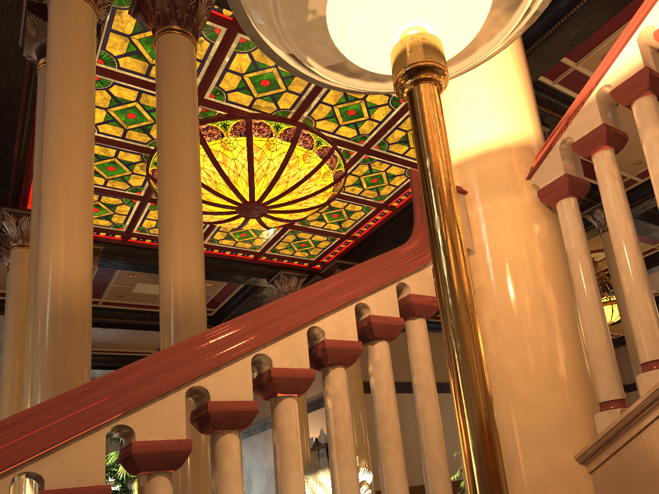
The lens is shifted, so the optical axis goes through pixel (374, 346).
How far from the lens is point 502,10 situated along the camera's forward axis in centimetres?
93

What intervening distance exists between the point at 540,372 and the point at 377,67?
0.85 meters

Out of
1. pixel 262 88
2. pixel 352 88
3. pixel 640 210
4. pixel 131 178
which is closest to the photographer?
pixel 352 88

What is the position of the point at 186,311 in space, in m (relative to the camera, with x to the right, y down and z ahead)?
(-1.42, -0.27, 4.26)

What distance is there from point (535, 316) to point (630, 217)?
0.33 metres

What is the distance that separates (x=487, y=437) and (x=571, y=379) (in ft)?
2.76

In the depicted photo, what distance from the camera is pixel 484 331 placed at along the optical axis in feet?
5.03

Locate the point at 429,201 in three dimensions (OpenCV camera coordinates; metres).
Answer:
(0.07, -0.20, 0.77)

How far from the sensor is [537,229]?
1549 millimetres

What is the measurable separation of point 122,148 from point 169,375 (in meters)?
7.82

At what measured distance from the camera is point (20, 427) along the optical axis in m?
0.88

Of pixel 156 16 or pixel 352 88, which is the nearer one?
pixel 352 88

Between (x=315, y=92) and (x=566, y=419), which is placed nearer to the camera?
(x=566, y=419)

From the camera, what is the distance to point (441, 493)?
1.30 m

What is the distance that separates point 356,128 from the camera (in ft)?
25.8

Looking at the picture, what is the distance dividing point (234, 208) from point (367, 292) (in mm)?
7622

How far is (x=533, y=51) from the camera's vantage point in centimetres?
648

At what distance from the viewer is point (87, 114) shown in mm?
4274

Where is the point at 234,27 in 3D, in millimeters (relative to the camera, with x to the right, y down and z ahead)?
(-1515, -3368, 5910)

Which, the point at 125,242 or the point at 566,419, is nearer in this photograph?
the point at 566,419

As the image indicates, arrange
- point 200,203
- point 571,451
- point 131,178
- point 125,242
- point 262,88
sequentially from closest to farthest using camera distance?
point 571,451, point 200,203, point 262,88, point 131,178, point 125,242

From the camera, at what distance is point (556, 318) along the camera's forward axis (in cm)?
148

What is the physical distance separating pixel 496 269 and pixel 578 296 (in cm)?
23
